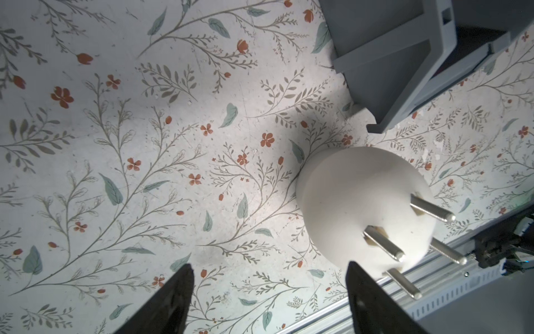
### what in-plane offset gets the end effector aligned with the grey bin seen at (410,46) in the wrist cam view
[millimetres]
103 mm to the right; 99 mm up.

### Would the hand remain short of the grey bin seen at (410,46) following a 70 mm forward move along its axis?
Yes.

